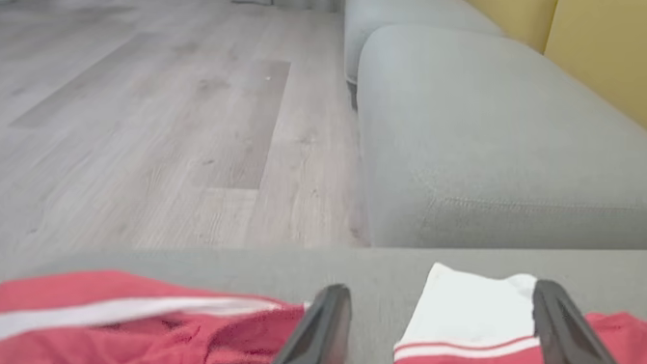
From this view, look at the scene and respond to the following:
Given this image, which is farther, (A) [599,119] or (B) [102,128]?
(B) [102,128]

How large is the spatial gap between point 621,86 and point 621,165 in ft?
1.699

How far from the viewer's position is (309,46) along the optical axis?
279.1 cm

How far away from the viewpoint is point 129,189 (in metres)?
1.305

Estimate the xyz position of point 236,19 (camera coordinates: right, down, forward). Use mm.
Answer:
(-496, -967, 3216)

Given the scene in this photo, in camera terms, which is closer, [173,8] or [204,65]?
[204,65]

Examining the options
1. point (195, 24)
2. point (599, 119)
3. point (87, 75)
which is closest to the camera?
point (599, 119)

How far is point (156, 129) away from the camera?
164.4 centimetres

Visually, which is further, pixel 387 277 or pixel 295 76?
pixel 295 76

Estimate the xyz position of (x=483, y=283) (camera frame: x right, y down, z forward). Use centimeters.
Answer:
(14.1, 8.9, 39.7)

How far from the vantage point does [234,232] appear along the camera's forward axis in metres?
1.145

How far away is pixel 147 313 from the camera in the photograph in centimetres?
32.6

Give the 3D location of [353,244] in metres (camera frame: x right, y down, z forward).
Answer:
(0.069, 0.145, 1.112)

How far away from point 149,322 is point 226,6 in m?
3.504

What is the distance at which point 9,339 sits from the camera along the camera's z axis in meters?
0.306

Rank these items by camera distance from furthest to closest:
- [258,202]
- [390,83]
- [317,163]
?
[317,163] > [258,202] > [390,83]

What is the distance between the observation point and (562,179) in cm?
65.4

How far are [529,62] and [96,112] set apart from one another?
4.486ft

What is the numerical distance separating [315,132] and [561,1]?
0.921m

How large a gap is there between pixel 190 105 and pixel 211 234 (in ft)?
2.730

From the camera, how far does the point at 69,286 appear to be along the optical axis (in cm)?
36.5

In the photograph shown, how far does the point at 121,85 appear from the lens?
1.993 m

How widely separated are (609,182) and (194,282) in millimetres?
595
